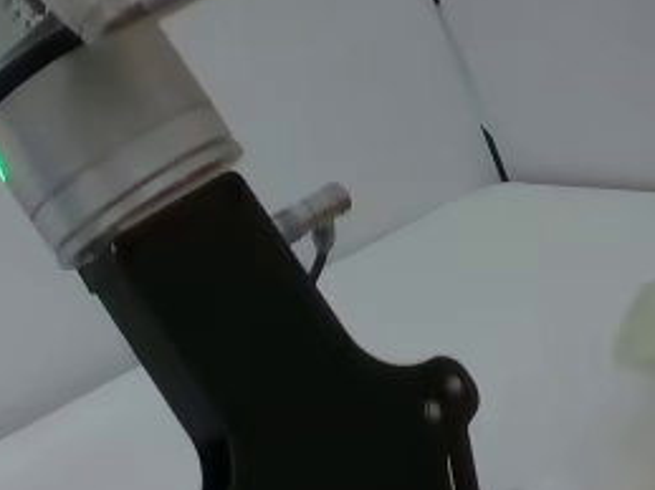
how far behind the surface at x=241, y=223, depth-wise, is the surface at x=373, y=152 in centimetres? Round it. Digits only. 61
